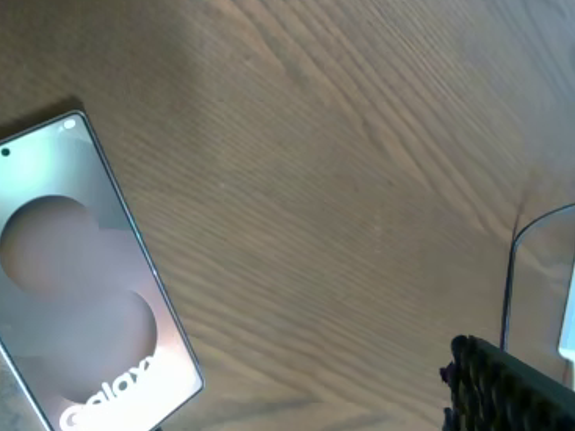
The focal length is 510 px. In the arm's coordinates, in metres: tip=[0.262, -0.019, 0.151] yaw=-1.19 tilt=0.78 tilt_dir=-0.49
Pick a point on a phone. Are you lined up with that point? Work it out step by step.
Phone: pixel (24, 206)
Where the gripper would land if lowered vertically: (6, 264)
Gap right in the image ≈ 0.006 m
Gap up in the image ≈ 0.026 m
Image right, in the arm's axes = (cos(yaw), sin(yaw)) = (cos(-1.19), sin(-1.19)) = (0.372, -0.928)
Image up, in the arm's axes = (-sin(yaw), cos(yaw)) = (0.928, 0.372)
Move = gap right × image right + gap up × image up = 0.006 × (0.372, -0.928) + 0.026 × (0.928, 0.372) = (0.026, 0.004) m
New position = tip + move = (0.262, -0.019) + (0.026, 0.004) = (0.288, -0.015) m
Distance to move = √(0.026² + 0.004²) = 0.026 m
Lined up (within 0.02 m)? 0.026 ≥ 0.02, so no
